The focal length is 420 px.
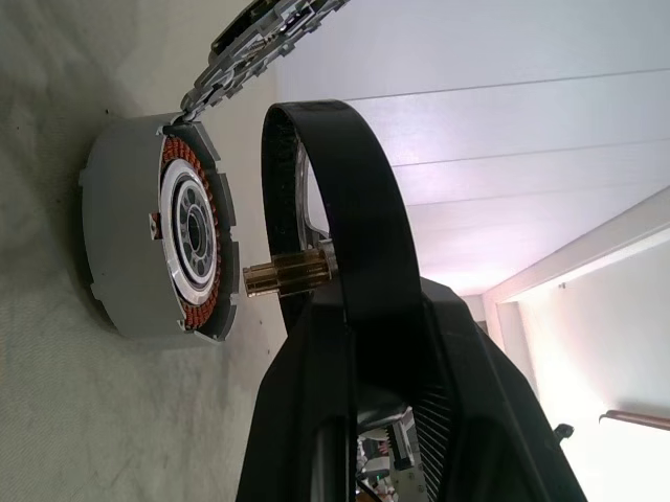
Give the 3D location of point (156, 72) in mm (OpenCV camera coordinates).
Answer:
(-88, -92, 203)

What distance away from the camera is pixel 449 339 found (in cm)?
6.5

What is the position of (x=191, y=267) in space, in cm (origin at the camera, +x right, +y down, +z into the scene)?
(-5.6, 0.4, 16.2)

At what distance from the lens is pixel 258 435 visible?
6.1 cm

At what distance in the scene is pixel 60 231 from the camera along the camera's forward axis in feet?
0.390

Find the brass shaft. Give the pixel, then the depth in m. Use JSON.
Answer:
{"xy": [286, 279], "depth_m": 0.119}

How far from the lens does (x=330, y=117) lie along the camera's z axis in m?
0.083

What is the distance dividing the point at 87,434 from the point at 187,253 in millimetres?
71

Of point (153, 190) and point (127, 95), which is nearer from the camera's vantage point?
point (153, 190)

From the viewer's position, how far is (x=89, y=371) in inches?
4.76

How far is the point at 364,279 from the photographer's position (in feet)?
0.234

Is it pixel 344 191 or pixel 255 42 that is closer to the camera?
pixel 344 191

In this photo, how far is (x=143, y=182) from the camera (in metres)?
0.127

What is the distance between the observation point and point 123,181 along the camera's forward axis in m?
0.127

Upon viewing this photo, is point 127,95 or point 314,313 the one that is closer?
point 314,313

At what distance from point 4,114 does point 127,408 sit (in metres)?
0.096

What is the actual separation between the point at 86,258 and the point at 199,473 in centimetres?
12.3

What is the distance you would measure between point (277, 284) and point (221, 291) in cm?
9.6
